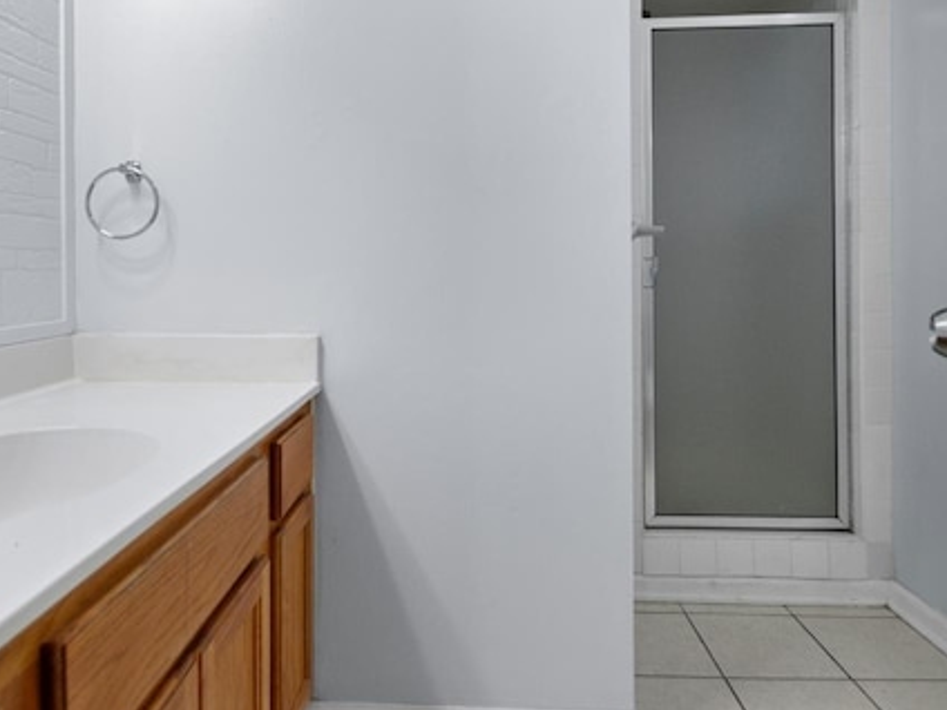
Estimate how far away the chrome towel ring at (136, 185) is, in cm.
153.9
